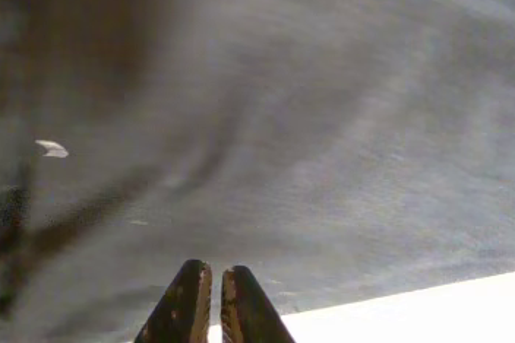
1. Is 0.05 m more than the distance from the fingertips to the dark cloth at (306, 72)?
no
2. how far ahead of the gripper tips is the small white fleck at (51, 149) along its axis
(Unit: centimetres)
To be level with the small white fleck at (51, 149), the gripper must still advance 4.7 cm.
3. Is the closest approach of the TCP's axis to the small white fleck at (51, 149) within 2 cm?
no
